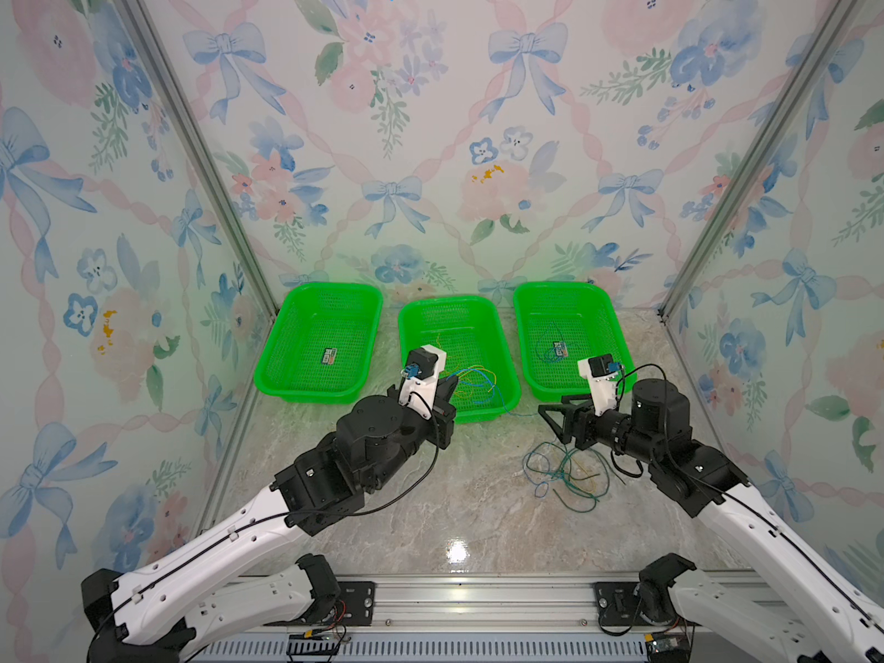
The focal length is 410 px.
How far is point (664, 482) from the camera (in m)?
0.538
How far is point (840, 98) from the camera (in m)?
0.741
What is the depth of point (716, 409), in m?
1.061
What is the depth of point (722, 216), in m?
0.991
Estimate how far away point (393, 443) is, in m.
0.461
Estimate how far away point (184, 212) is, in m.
0.865
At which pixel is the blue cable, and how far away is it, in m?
(545, 343), 1.155 m
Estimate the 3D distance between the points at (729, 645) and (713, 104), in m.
0.954
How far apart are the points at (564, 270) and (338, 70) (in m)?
0.719
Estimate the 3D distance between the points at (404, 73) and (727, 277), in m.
0.878
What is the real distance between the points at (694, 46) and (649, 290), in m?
0.610
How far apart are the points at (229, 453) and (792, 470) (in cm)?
121.9
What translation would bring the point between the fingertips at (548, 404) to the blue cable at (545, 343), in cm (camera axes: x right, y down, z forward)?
9.5, -11.8, 41.7
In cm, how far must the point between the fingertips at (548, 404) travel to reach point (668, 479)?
24.1
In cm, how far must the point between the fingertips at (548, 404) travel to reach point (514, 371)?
24.9
